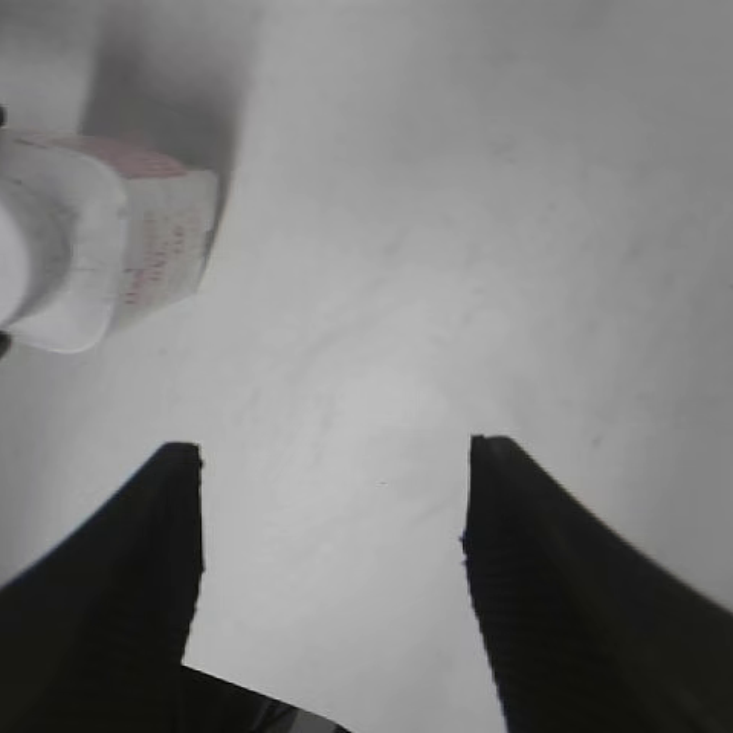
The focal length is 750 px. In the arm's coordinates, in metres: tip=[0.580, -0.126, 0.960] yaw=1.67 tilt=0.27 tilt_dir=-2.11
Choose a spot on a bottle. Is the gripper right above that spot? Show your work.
Bottle: at (148, 246)
Spot straight below the gripper: (425, 284)
Gap right in the image ≈ -0.084 m
Gap up in the image ≈ 0.020 m
Image right, in the arm's axes = (cos(yaw), sin(yaw)) = (cos(1.67), sin(1.67)) = (-0.099, 0.995)
Image up, in the arm's axes = (-sin(yaw), cos(yaw)) = (-0.995, -0.099)
Move = gap right · image right + gap up · image up = -0.084 · (-0.099, 0.995) + 0.020 · (-0.995, -0.099) = (-0.012, -0.086) m
New position = tip + move = (0.580, -0.126) + (-0.012, -0.086) = (0.568, -0.212) m
Length of the move = √((-0.012)² + (-0.086)²) = 0.087 m
Lined up (within 0.02 m)? 0.087 ≥ 0.02, so no
